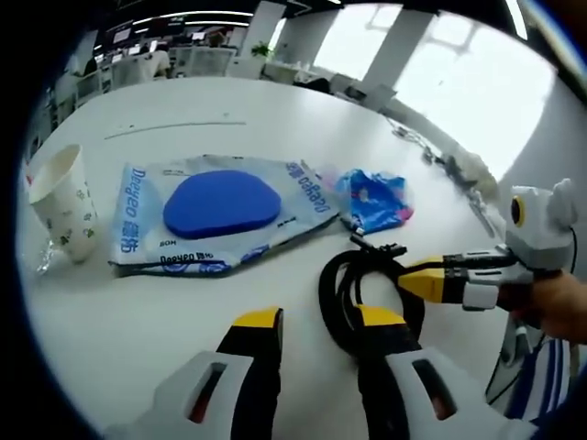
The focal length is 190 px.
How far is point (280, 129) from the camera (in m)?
0.330
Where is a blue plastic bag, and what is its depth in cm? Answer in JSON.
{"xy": [373, 206], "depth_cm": 24.3}
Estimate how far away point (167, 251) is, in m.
0.114
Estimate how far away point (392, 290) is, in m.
0.176
